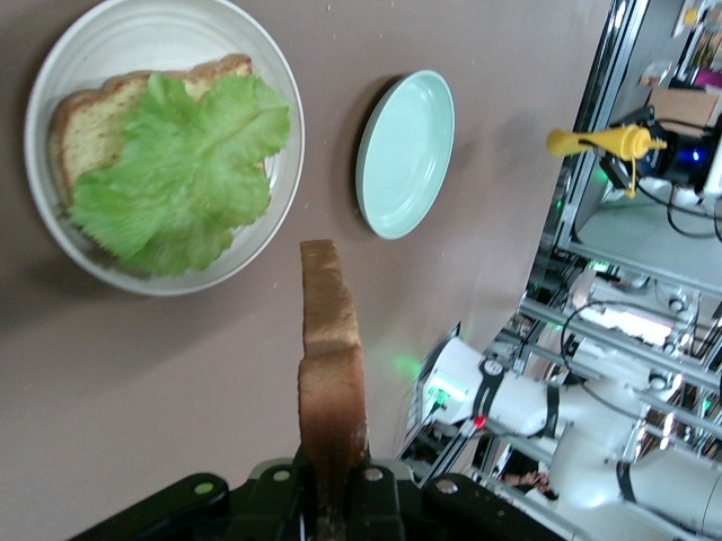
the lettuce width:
11.7 centimetres
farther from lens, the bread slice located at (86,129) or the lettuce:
the lettuce
